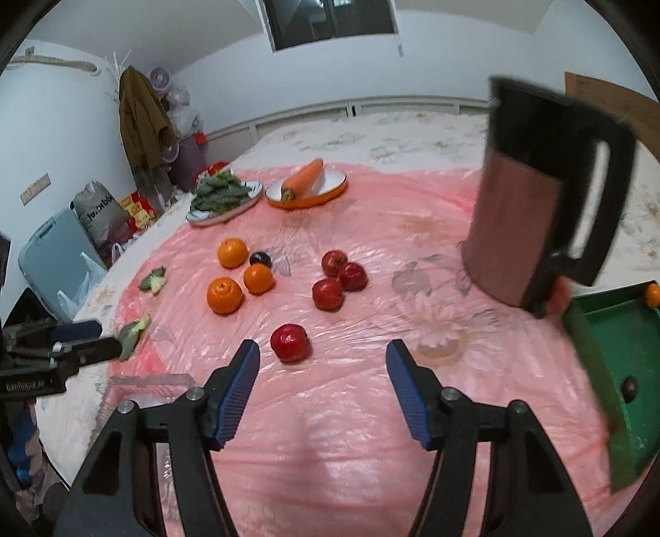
the surface at <403, 305> camera depth: 9.7 inches.
camera depth of the surface at <307, 78>: 57.4 inches.
estimated depth of the surface at <245, 93>: 61.7 inches.
dist the surface at <403, 305> to the surface at <244, 426>: 7.3 inches.
farther target (the surface at <335, 208>, the surface at <333, 314>): The surface at <335, 208>.
the surface at <307, 78> → the surface at <269, 348> length: 77.5 inches.
